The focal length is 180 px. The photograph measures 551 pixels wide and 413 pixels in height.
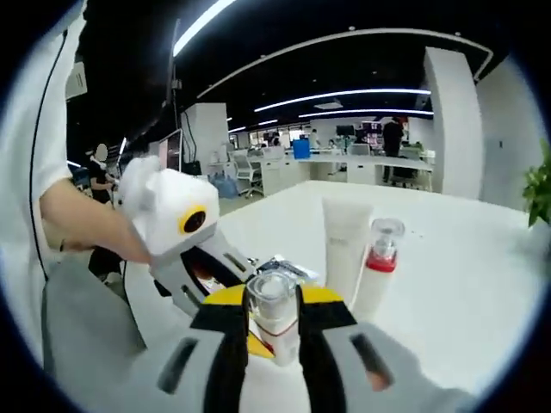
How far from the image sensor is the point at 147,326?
0.210 metres

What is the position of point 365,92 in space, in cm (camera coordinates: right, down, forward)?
(233.1, -288.3, 350.6)

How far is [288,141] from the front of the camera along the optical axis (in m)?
5.131

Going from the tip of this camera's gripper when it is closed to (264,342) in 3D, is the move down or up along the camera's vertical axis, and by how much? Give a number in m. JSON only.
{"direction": "down", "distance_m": 0.061}

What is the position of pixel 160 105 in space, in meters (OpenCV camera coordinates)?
(-0.341, -0.301, 0.402)

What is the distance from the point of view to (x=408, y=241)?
384 millimetres

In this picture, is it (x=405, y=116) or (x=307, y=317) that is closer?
(x=307, y=317)

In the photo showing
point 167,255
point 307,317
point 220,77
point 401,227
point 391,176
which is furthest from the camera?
point 220,77

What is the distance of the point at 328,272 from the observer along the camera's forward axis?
0.724 ft

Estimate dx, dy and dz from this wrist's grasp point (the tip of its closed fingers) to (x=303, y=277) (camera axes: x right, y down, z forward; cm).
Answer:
(4.7, 8.9, 21.0)

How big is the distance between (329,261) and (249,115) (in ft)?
18.506

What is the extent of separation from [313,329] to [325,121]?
19.988ft

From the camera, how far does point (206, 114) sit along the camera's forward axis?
4.129 meters

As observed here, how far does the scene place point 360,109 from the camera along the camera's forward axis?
182.73 inches

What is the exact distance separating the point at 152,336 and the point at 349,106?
625.1 cm

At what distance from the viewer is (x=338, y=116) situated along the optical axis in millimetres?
5061

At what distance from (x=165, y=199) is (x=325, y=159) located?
2667 mm

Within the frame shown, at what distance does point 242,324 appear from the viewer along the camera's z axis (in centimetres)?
6.3

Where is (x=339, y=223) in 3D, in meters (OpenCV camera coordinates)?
(0.074, 0.020, 0.193)

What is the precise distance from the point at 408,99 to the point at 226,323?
6194mm

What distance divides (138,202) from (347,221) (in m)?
0.199

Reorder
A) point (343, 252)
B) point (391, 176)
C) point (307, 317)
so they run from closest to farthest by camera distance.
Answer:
point (307, 317) < point (343, 252) < point (391, 176)

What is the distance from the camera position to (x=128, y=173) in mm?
100

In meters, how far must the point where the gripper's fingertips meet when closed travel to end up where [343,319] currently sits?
0.071

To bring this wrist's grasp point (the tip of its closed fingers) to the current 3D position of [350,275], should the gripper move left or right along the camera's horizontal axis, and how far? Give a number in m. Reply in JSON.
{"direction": "right", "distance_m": 0.083}

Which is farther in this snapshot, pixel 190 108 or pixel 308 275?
pixel 190 108
